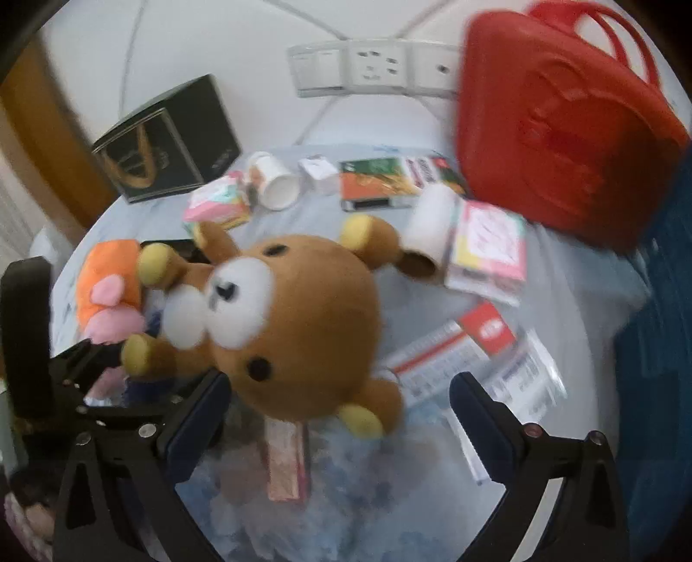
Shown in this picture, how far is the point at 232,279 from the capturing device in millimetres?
119

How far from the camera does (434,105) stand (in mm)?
271

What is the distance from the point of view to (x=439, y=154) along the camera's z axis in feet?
1.080

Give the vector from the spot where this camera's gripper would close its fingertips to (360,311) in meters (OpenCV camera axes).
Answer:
(0.008, -0.028, 0.002)

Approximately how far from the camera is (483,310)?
0.181m

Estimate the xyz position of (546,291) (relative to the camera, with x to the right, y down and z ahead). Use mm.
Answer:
(193, -3, 198)

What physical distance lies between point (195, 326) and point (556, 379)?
273mm

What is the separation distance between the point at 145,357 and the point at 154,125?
332 millimetres

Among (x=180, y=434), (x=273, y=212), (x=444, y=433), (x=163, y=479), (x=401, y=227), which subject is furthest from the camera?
(x=273, y=212)

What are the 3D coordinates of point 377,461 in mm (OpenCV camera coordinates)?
(25, 115, 158)

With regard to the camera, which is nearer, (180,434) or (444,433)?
(180,434)

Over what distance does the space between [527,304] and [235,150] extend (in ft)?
1.574

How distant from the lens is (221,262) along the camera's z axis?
185 mm

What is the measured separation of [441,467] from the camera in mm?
148

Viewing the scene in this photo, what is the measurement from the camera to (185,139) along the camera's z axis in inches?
11.14

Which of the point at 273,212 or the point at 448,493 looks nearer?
the point at 448,493

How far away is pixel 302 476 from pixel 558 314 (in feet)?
0.834

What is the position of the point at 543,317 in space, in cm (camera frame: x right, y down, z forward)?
(17.8, 2.0, 18.7)

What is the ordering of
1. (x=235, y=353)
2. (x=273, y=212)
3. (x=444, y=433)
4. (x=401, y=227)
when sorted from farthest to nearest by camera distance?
(x=273, y=212) > (x=401, y=227) > (x=444, y=433) > (x=235, y=353)

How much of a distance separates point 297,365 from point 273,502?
0.127 metres

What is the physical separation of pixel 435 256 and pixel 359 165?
0.168 m

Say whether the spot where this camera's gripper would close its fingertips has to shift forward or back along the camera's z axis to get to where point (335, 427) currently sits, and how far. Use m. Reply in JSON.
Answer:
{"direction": "forward", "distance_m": 0.046}

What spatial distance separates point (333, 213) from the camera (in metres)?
0.282

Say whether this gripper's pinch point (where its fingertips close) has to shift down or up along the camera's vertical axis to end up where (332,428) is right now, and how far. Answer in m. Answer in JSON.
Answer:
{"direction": "down", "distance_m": 0.059}

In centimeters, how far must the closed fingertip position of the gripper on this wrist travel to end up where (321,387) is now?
1.5

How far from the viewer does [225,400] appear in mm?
97

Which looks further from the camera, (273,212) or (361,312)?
(273,212)
